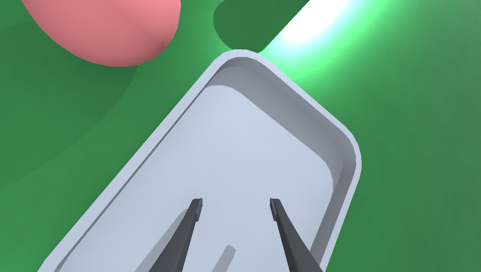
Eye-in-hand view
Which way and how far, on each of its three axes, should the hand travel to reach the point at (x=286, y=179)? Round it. Should be 0.03 m to the right, 0.00 m up and 0.03 m forward.
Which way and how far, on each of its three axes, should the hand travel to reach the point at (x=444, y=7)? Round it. Should be 0.28 m to the right, 0.16 m up and 0.21 m forward.
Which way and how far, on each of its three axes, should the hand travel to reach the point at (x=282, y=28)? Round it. Should be 0.04 m to the right, 0.11 m up and 0.09 m forward.
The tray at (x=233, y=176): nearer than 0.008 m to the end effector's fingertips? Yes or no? no
